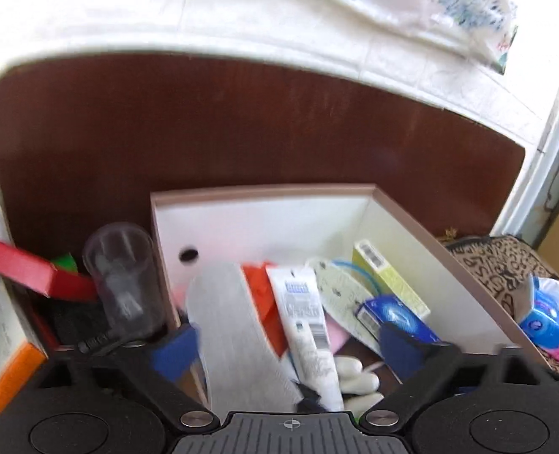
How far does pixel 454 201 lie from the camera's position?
0.493 m

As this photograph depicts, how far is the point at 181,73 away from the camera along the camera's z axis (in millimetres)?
231

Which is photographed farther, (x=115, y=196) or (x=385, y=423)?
(x=115, y=196)

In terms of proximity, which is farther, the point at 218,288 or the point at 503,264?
the point at 503,264

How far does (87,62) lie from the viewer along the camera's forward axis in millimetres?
190

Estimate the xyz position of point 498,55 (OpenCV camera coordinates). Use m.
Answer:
(0.293, -0.242, 0.306)

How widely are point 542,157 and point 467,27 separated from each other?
61.6cm

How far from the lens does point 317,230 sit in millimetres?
375

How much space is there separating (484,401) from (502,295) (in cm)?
51.7

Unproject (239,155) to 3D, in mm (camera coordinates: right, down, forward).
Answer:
(-38, -69, 297)

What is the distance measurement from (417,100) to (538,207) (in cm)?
90.8

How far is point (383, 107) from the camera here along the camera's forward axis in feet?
1.082

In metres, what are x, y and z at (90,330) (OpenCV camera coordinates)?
(-0.158, 0.082, 0.219)

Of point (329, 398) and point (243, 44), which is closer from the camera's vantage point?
point (329, 398)

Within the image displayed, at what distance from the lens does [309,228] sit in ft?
1.202

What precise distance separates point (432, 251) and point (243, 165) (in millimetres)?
214

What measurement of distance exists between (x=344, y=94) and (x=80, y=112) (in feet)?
0.820

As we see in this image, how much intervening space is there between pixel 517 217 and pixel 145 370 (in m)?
1.022

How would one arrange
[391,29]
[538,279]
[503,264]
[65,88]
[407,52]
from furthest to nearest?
[503,264], [538,279], [407,52], [391,29], [65,88]

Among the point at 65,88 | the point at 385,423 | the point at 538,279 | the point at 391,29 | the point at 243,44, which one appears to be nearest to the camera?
the point at 385,423

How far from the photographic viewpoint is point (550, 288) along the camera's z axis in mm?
359

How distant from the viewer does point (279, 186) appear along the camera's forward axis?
0.323m

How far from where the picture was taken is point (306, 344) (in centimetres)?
22.9
